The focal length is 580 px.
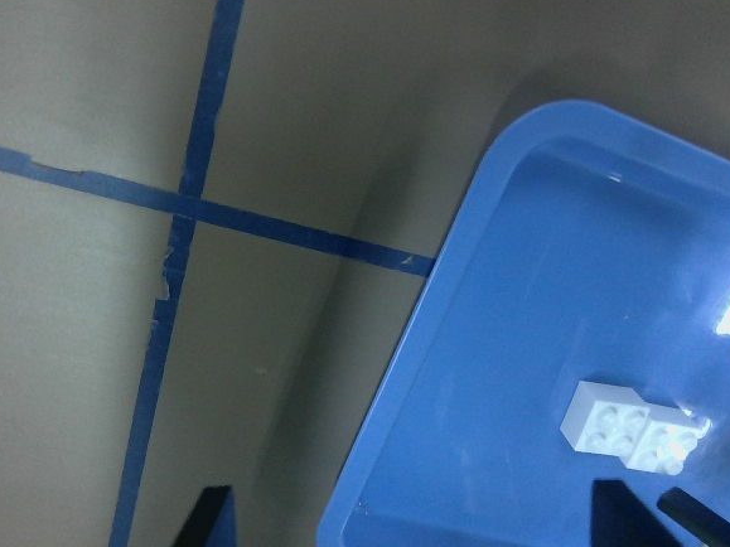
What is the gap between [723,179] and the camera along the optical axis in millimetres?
240

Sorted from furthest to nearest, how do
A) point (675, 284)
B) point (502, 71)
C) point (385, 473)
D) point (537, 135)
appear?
point (385, 473), point (675, 284), point (502, 71), point (537, 135)

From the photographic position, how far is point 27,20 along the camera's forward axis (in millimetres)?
219

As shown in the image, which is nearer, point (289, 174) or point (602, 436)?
point (289, 174)

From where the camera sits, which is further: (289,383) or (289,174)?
(289,383)

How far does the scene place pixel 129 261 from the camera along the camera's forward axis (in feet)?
0.850

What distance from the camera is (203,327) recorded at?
0.904ft

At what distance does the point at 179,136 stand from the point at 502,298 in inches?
6.48

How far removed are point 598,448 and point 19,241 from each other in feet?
0.969

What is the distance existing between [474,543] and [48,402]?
24.6cm

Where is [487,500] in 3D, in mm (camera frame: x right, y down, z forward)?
(71, 132, 336)

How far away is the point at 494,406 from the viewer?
310 millimetres

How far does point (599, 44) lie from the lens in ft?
0.809

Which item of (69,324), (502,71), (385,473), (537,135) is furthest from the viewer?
(385,473)

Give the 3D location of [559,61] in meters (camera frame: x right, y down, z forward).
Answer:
(0.081, -0.089, 0.247)

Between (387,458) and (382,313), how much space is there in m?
0.087

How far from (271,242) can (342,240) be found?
0.032 metres

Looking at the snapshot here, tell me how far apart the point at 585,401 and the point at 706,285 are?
84mm

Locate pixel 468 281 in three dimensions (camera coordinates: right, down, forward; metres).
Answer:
(0.049, 0.004, 0.280)

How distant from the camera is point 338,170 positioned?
0.835 feet

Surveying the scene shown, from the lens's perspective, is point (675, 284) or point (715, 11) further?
point (675, 284)

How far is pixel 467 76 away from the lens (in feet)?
0.806

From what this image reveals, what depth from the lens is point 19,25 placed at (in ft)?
0.721
